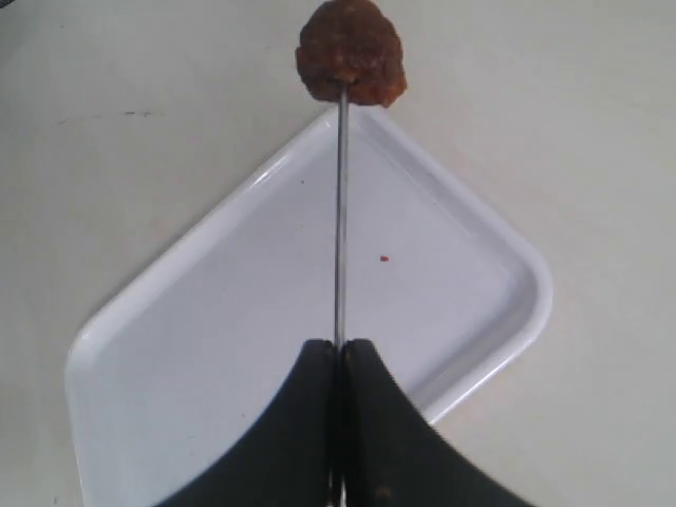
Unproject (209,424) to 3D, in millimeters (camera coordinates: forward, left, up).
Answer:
(278, 67, -102)

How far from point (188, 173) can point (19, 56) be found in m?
0.486

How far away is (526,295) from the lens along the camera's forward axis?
22.6 centimetres

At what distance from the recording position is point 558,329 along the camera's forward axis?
21.8 cm

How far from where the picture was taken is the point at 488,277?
0.241m

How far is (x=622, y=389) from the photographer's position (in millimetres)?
197

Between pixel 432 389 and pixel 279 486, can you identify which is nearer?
pixel 279 486

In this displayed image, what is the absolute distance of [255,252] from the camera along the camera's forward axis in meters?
0.321

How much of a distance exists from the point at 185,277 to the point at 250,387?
0.099m

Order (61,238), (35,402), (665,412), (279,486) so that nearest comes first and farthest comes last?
(279,486), (665,412), (35,402), (61,238)

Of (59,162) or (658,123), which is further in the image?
(59,162)

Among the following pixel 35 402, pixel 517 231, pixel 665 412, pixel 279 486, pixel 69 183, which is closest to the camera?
pixel 279 486

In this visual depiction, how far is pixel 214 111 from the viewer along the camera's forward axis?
0.424 m

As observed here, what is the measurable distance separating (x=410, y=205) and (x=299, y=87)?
155mm

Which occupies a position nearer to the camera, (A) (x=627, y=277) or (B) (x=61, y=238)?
(A) (x=627, y=277)

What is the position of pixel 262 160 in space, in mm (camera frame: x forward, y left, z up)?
(366, 52, 51)

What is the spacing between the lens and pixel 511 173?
26.4cm

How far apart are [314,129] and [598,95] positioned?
0.163 meters

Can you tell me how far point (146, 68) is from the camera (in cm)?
51.9

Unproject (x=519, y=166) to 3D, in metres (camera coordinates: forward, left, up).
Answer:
(0.264, -0.092, 0.033)

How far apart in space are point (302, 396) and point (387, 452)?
21 mm

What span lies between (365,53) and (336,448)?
0.272ft

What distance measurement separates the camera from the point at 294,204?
325 mm
